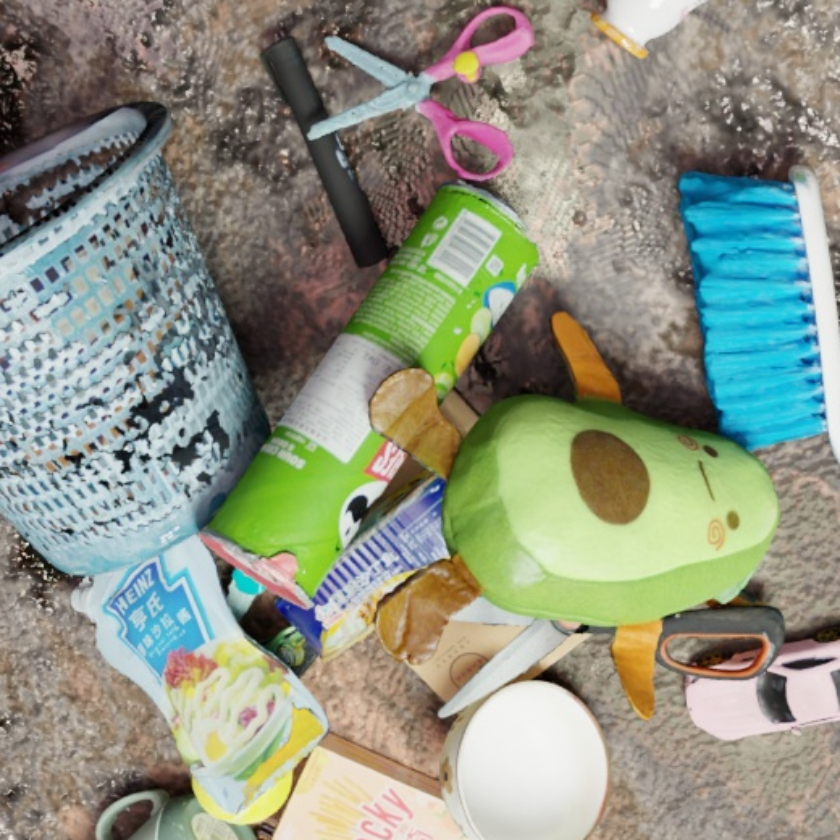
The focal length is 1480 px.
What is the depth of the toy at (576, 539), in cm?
78.4
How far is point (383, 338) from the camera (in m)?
0.76
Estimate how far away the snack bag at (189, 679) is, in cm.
92.7
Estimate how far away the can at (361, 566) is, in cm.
88.2
